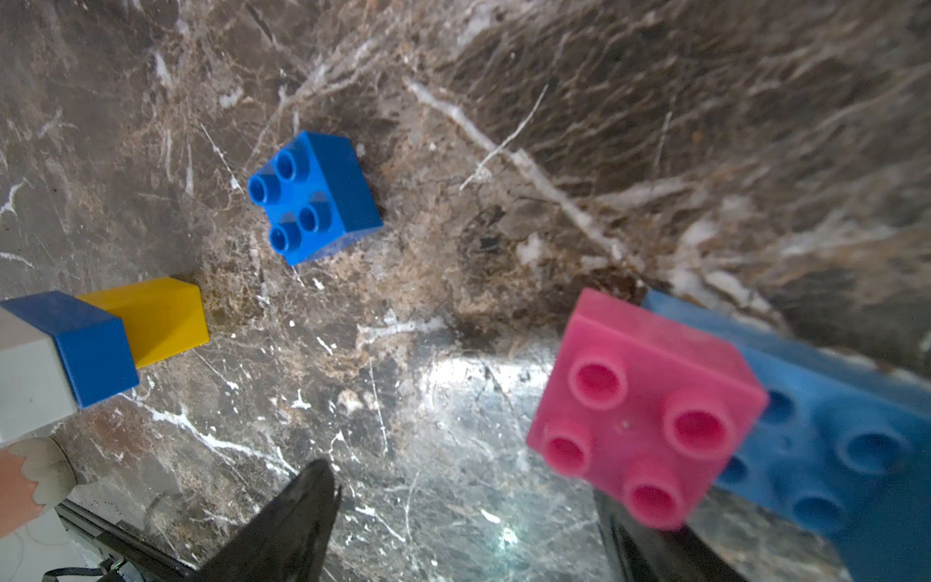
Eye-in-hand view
Query: What's the hand-relative offset to the studded blue brick at <312, 192>?
A: 4.9 cm to the right, 6.7 cm down, 4.3 cm forward
B: 4.9 cm to the right, 6.7 cm up, 4.3 cm forward
C: 4.9 cm to the left, 6.7 cm down, 4.3 cm forward
D: 4.9 cm to the left, 6.7 cm up, 4.3 cm forward
Result: D
Query: What's the hand-relative offset to the small blue brick at <88, 332>?
A: 15.3 cm to the right, 1.4 cm up, 4.7 cm forward
B: 15.3 cm to the left, 1.4 cm up, 4.7 cm forward
Result: B
Query: What's the hand-relative offset to the red lego block?
A: 3.3 cm to the left, 4.6 cm down, 1.9 cm back
B: 3.3 cm to the right, 4.6 cm up, 1.9 cm back
C: 3.3 cm to the left, 4.6 cm up, 1.9 cm back
D: 3.3 cm to the right, 4.6 cm down, 1.9 cm back
Result: B
